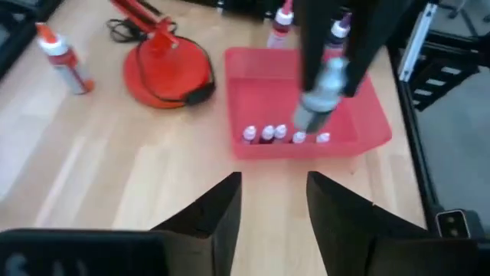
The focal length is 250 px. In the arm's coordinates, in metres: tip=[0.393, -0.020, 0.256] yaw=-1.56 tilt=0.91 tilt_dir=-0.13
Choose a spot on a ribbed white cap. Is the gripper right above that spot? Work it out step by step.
Ribbed white cap: pixel (250, 130)
Where the gripper would land: (220, 254)
Gap right in the image ≈ 0.032 m
Gap up in the image ≈ 0.168 m
Image right, in the arm's axes = (cos(yaw), sin(yaw)) = (cos(-1.56), sin(-1.56)) = (0.011, -1.000)
Image up, in the arm's axes = (-sin(yaw), cos(yaw)) = (1.000, 0.011)
Move = gap right × image right + gap up × image up = 0.032 × (0.011, -1.000) + 0.168 × (1.000, 0.011) = (0.168, -0.030) m
New position = tip + move = (0.393, -0.020) + (0.168, -0.030) = (0.561, -0.050) m
Length of the move = √(0.168² + (-0.030)²) = 0.171 m
Lined up (within 0.02 m)? 0.171 ≥ 0.02, so no
